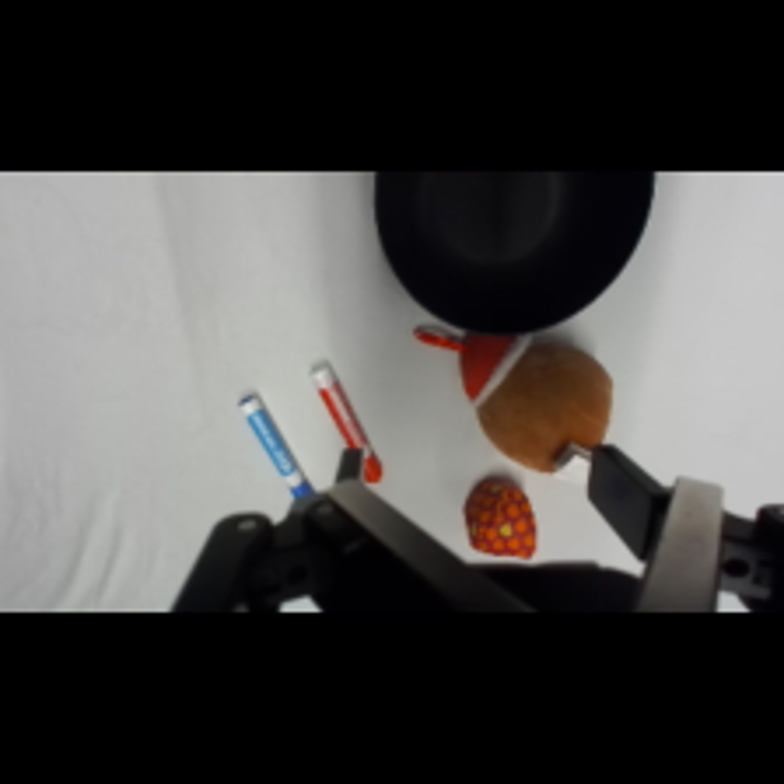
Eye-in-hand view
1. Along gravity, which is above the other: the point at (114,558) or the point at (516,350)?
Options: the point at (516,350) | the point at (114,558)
the point at (516,350)
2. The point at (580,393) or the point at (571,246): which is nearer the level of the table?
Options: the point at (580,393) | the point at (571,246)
the point at (571,246)
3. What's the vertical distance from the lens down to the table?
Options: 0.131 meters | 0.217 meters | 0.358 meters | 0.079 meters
0.358 meters
